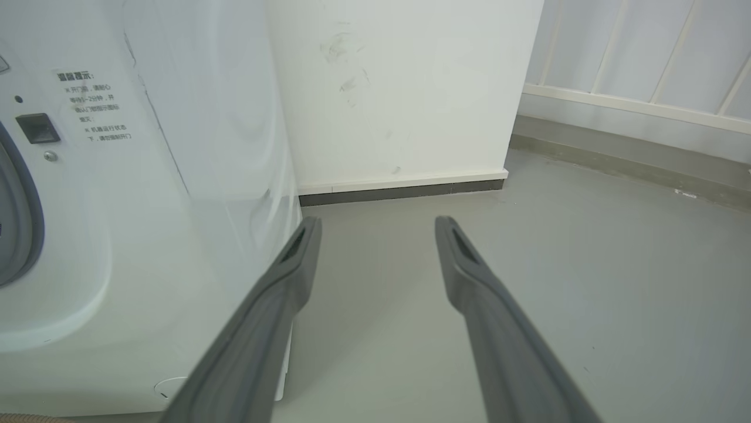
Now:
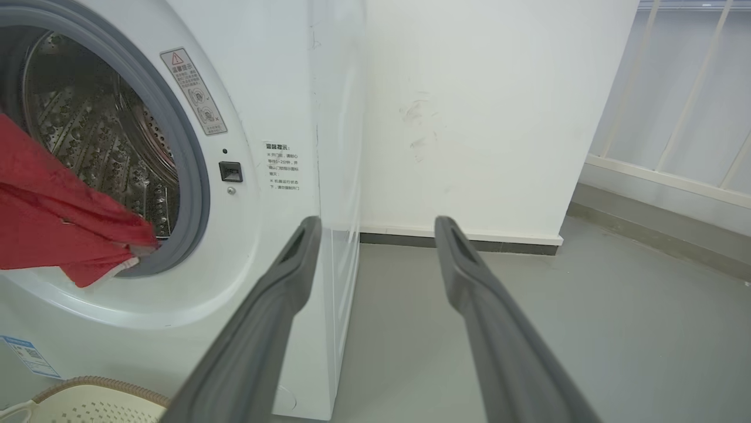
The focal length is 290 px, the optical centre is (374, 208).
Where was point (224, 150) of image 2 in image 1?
[17, 98]
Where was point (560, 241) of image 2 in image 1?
[505, 174]
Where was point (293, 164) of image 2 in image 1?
[109, 100]
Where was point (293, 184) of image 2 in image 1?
[119, 131]
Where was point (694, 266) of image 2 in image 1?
[631, 181]
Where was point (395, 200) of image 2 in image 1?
[333, 154]
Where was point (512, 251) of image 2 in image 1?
[461, 191]
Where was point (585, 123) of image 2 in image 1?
[520, 43]
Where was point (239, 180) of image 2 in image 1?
[55, 138]
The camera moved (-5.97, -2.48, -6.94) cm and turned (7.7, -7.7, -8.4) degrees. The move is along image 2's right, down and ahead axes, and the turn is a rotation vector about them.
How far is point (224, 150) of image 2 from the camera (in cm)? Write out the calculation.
In image 1: (17, 98)
Lens distortion: too large to triangulate
Depth ≈ 30.6 cm
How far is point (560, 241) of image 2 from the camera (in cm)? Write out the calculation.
In image 1: (505, 174)
Lens distortion: small
Corrected for the turn = (505, 174) rotated by (-7.7, 7.7, 8.4) degrees = (556, 236)
Shift in y = 236 − 241 = -5 px, too small to triangulate
Depth ≈ 96.9 cm
